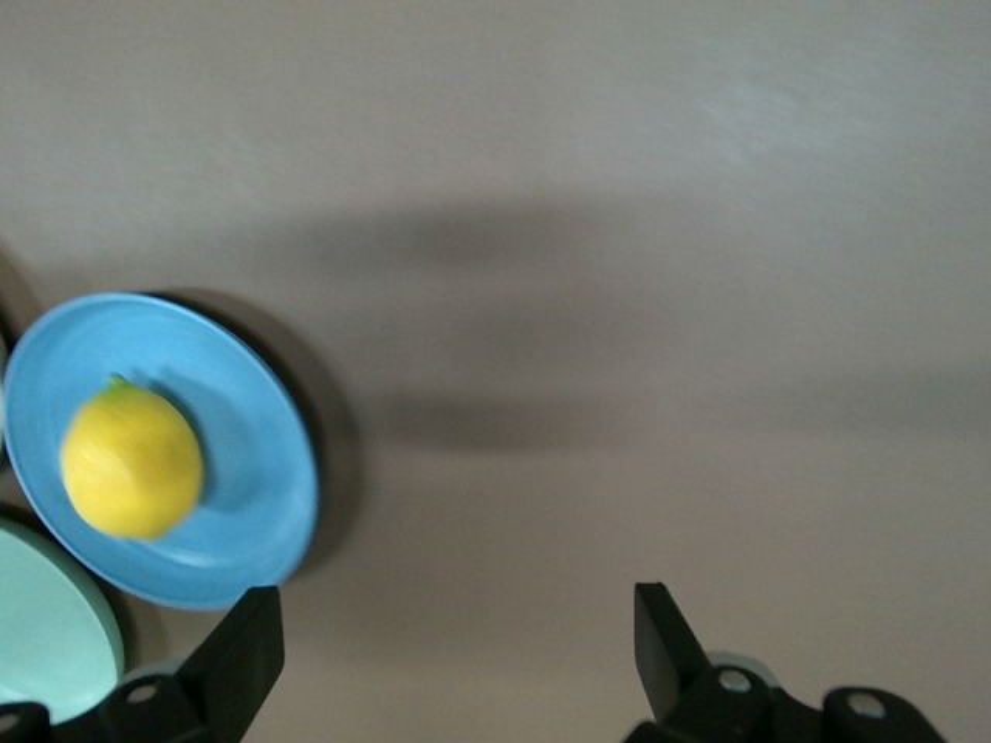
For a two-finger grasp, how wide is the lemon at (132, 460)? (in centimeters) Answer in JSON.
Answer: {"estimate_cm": 7.8}
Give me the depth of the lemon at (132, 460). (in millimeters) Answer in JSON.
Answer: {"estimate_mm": 310}
